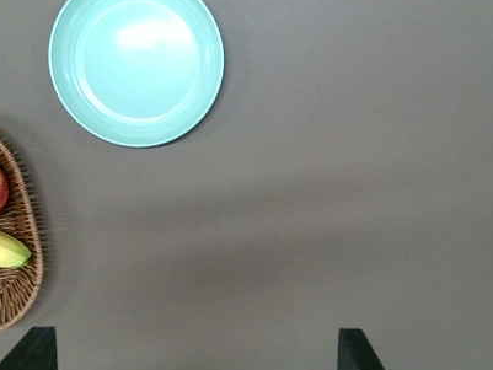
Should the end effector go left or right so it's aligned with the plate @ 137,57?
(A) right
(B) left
(B) left

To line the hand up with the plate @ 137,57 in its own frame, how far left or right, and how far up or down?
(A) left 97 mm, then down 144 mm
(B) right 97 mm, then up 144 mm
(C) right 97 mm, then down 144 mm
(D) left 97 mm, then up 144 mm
(D) left 97 mm, then up 144 mm

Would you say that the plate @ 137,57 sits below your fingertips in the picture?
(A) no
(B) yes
(A) no

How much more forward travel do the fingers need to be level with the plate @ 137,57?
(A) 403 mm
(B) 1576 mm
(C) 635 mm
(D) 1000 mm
(A) 403 mm

